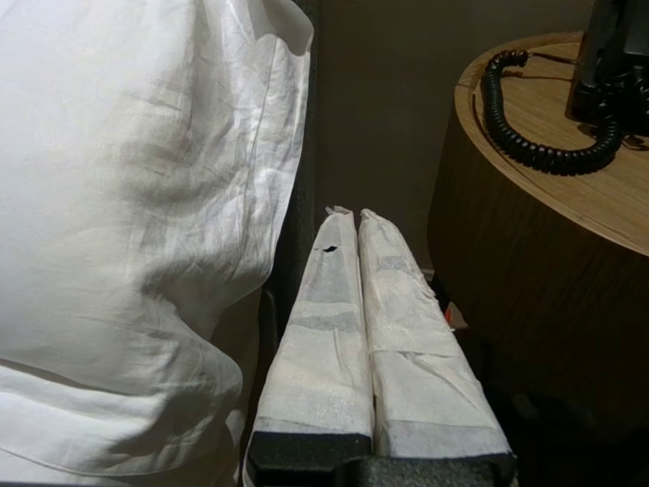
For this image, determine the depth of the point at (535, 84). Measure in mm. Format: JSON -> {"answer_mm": 473}
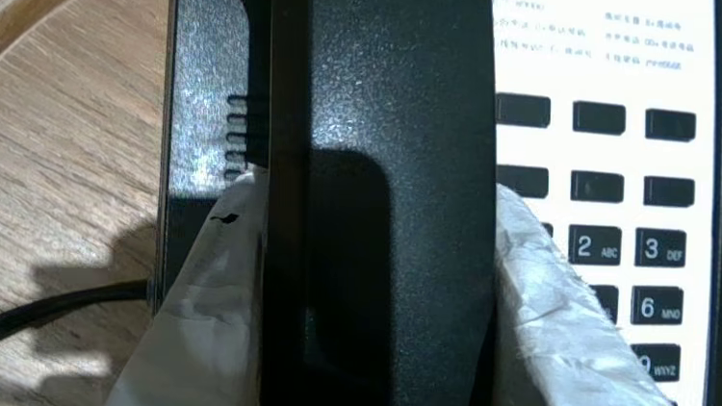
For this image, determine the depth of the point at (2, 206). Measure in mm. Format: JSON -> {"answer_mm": 172}
